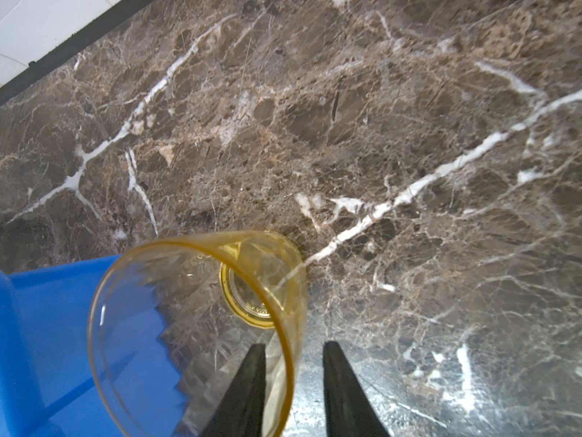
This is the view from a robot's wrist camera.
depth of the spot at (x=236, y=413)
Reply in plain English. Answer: The spot at (x=236, y=413) sits about 6.3 cm away.
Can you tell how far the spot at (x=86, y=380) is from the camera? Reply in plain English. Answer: Maybe 14.3 cm.
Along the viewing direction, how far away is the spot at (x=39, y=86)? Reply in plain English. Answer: About 22.8 cm.
